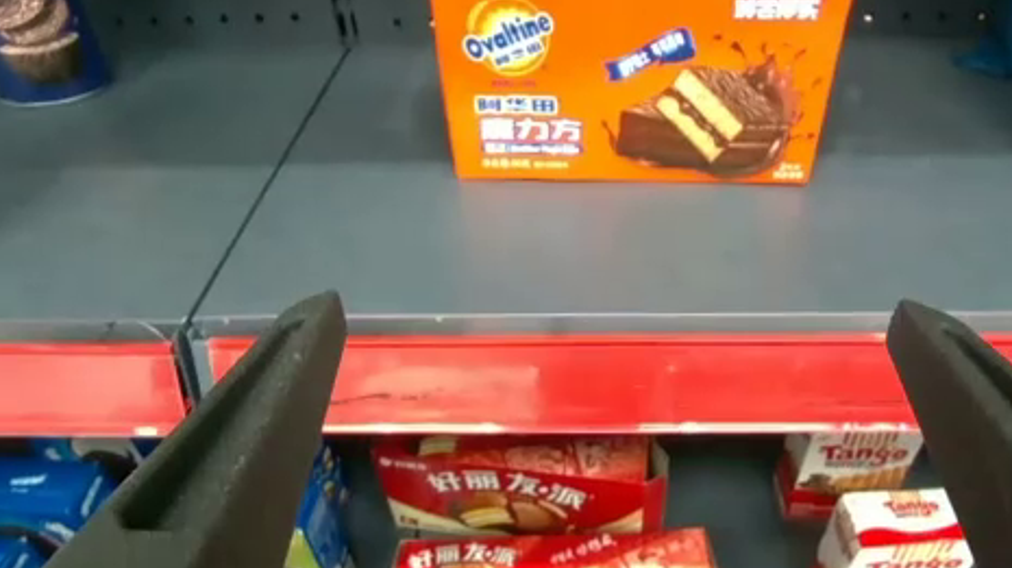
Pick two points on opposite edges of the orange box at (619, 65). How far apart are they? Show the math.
Actual span ≈ 18.4 cm
Edge pixels: (440, 65), (834, 65)
Span in pixels = 834 - 440 = 394 px
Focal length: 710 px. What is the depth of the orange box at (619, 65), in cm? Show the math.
Distance = focal length × actual span / span in pixels = 710 × 18.4 / 394 = 33.2 cm
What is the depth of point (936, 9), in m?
0.495
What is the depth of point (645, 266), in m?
0.311
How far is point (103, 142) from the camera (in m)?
0.399
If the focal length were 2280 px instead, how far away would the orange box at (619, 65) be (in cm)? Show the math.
Distance = focal length × actual span / span in pixels = 2280 × 18.4 / 394 = 106.5 cm
